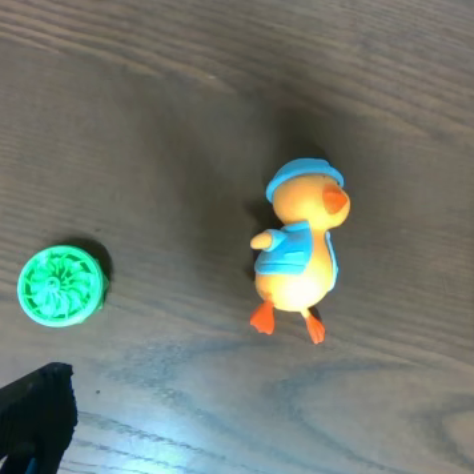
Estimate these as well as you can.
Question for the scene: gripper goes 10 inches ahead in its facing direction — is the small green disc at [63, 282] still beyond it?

No.

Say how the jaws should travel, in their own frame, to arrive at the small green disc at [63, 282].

Left: 5.3 inches, then down: 3.0 inches, then forward: 6.4 inches.

